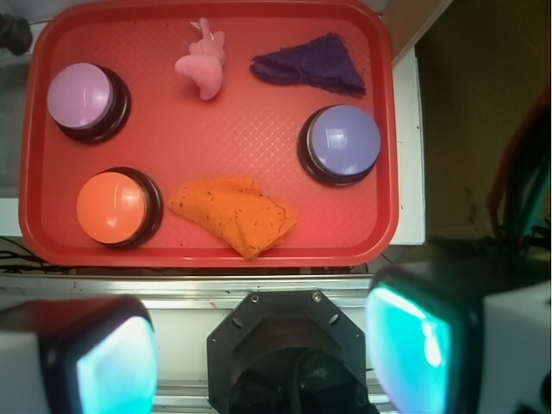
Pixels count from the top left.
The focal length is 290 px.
A string stretched from the red tray near [216, 250] to the lavender-blue button near [344, 141] would measure 173 millimetres.
Judging by eye, the dark blue knitted cloth near [312, 64] is 305 millimetres from the camera.
The distance from the camera to the lavender-blue button near [344, 141] comes out to 283 millimetres.
Relative to the camera, the orange button near [110, 207] sits at a depth of 271 millimetres.
The distance from the camera to the small pink plush toy near [203, 63] is 272 millimetres.
The pink button near [81, 96] sits 279 millimetres from the camera.
The distance from the camera to the orange knitted cloth near [235, 214] comes out to 272 millimetres.
The camera sees the surface at [40, 191] at a depth of 303 millimetres.
